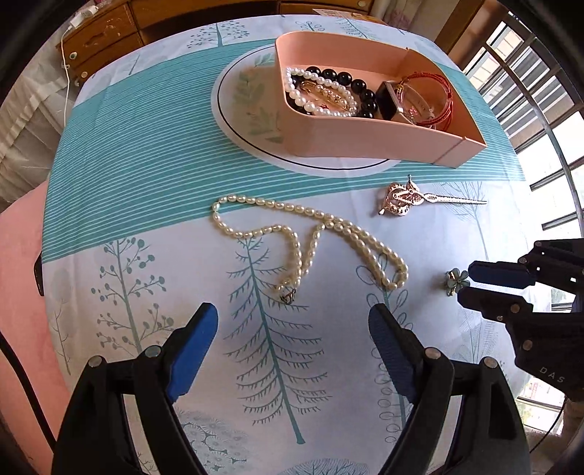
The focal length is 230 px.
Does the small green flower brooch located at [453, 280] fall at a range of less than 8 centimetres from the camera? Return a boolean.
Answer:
false
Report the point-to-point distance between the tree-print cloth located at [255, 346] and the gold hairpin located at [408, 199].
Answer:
15.5 centimetres
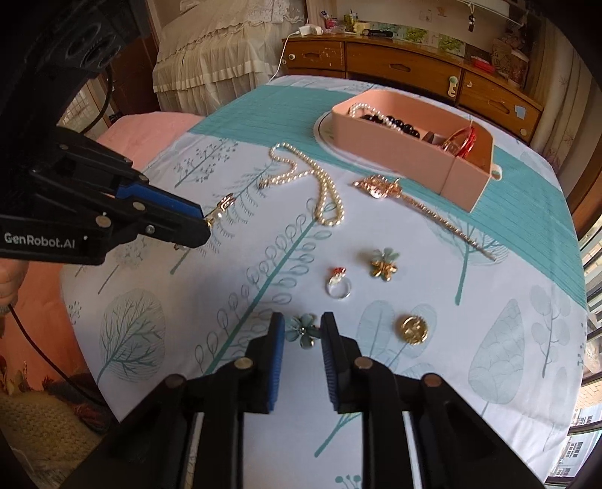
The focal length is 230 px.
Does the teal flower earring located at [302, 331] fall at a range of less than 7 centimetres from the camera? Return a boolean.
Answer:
false
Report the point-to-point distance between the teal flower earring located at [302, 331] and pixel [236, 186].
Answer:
16.3 centimetres
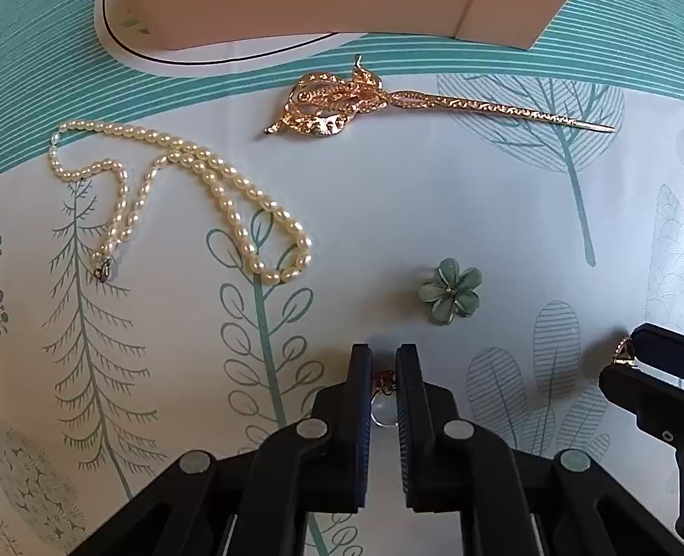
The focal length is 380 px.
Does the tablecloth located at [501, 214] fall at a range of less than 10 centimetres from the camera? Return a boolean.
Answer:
false
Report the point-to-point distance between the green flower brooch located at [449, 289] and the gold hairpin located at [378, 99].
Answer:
7.3 centimetres
